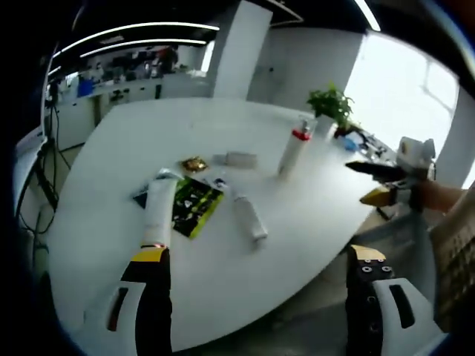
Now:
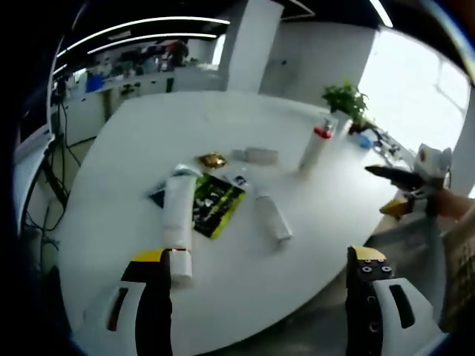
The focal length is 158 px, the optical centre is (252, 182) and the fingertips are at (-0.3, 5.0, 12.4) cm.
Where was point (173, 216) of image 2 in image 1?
[155, 217]
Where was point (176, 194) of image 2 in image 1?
[158, 196]
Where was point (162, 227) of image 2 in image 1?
[144, 227]
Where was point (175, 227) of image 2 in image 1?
[156, 227]
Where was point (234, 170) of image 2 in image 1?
[214, 174]
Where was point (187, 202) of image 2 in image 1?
[168, 204]
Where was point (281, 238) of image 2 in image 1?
[257, 237]
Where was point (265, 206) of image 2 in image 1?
[242, 207]
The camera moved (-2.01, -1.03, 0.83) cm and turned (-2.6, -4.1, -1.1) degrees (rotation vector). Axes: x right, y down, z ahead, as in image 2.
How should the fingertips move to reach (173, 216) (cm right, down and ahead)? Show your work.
Same point in image 1: (155, 217)
Lens distortion: too large to triangulate
Depth ≈ 20.0 cm
Right of the camera ≈ -11.2 cm
Down from the camera ≈ 4.8 cm
Offset = (right, down, depth) − fingertips = (-11.2, 4.8, 20.0) − (-0.3, 5.0, 12.4) = (-10.9, -0.2, 7.6) cm
Would the fingertips close on that exact spot? no
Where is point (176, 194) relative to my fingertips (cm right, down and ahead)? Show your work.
Same point in image 1: (158, 196)
Lens distortion: too large to triangulate
Depth ≈ 23.6 cm
Right of the camera ≈ -12.5 cm
Down from the camera ≈ 2.0 cm
Offset = (right, down, depth) − fingertips = (-12.5, 2.0, 23.6) − (-0.3, 5.0, 12.4) = (-12.2, -3.0, 11.2) cm
Would the fingertips close on that exact spot? no
